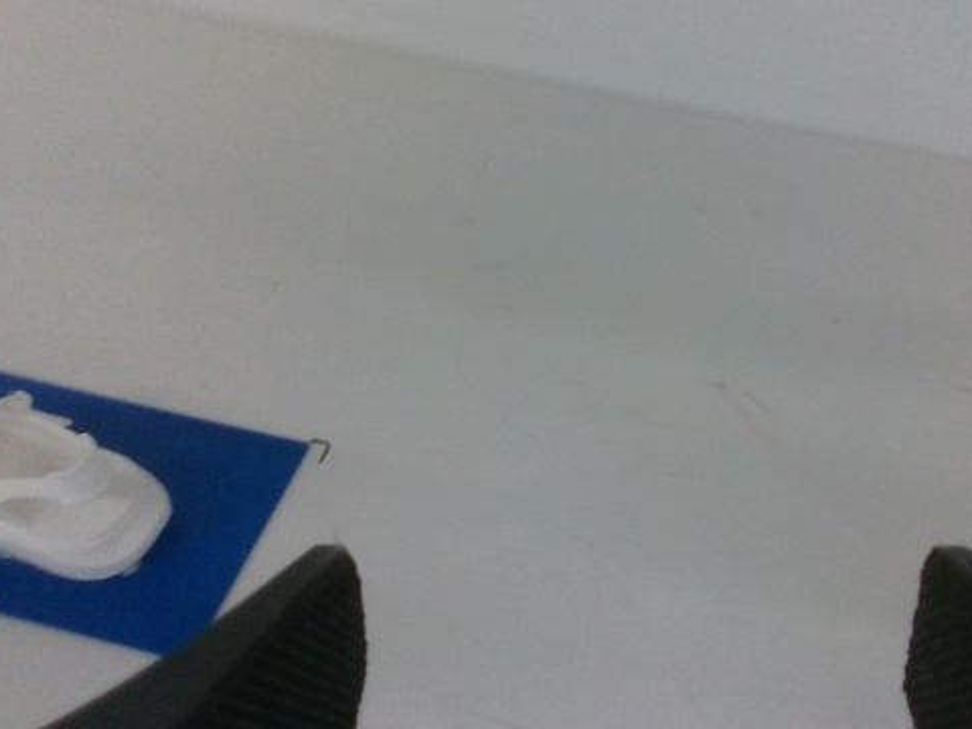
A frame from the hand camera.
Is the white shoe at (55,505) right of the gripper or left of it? left
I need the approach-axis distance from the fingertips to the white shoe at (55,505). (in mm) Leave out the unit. 195
